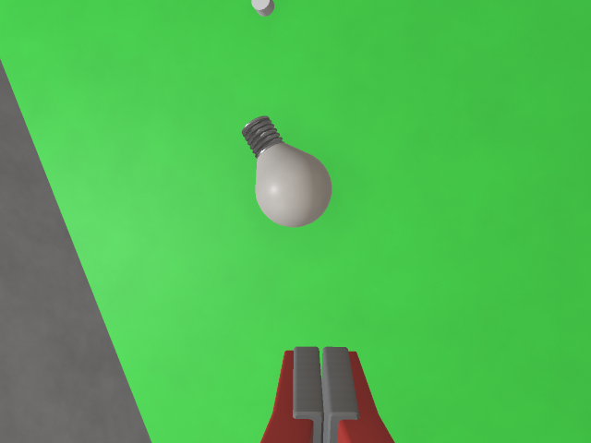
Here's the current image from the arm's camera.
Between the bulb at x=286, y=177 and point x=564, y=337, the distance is 9 in.
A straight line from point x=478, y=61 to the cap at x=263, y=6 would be 7 in long.
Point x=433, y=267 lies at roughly 14 in from the camera.
